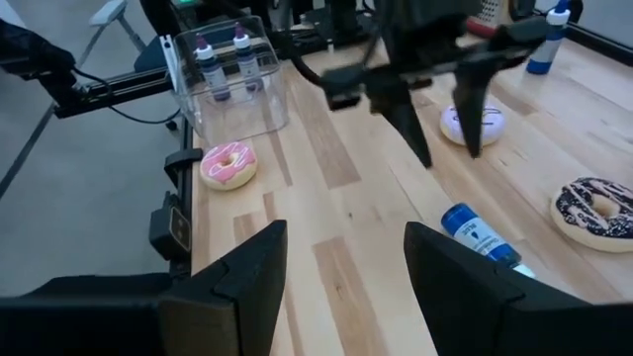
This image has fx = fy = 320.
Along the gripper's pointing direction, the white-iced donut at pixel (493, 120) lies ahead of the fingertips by 339 mm.
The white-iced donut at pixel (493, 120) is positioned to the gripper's right.
